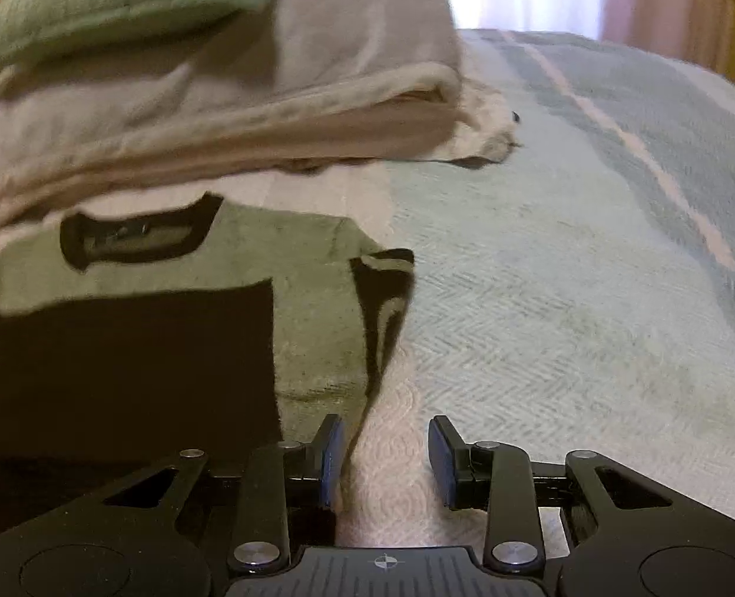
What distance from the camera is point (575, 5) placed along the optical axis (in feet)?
3.40

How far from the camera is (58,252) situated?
276mm

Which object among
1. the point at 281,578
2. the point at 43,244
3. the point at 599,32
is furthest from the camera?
the point at 599,32

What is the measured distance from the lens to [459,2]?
1113 mm

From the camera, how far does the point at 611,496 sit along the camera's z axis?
72mm

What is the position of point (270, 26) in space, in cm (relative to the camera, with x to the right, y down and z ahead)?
(-8.9, -24.3, 33.0)

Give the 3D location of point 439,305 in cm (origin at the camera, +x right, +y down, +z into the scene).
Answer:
(4.1, 0.4, 24.5)

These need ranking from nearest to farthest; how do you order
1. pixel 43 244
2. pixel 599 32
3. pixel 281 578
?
1. pixel 281 578
2. pixel 43 244
3. pixel 599 32

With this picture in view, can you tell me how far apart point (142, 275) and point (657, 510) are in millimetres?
279

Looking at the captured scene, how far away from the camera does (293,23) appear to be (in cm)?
33.3

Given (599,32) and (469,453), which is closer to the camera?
(469,453)

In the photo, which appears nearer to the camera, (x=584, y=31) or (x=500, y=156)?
(x=500, y=156)

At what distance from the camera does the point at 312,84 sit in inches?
13.40

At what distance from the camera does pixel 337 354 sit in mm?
197

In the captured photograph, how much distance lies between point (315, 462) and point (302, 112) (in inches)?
12.31

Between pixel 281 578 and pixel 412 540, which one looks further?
pixel 412 540

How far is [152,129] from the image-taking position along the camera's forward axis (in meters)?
0.34

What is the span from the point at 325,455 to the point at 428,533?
8.3 cm

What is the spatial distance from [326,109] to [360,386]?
0.803 ft

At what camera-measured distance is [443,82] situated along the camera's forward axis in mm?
321

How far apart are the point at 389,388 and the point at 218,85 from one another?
30.0 cm

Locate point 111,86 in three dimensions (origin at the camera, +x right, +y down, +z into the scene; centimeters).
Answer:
(-24.4, -20.2, 32.8)

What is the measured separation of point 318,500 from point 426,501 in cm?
9.0
